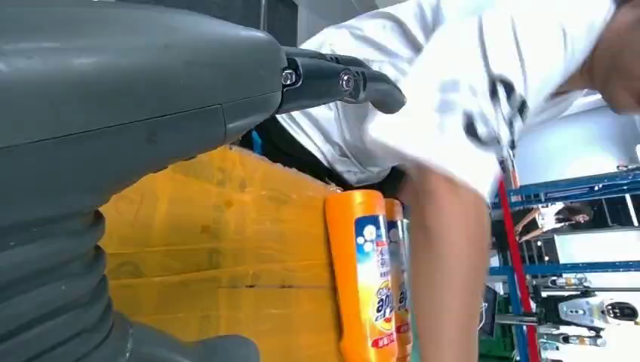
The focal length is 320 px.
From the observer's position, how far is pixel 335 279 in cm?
45.6

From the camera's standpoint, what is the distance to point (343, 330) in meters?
0.416

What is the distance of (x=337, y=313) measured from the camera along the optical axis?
1.465 ft

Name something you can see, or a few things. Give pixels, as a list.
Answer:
- yellow sheet [220, 250]

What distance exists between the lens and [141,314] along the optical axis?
23.3 cm
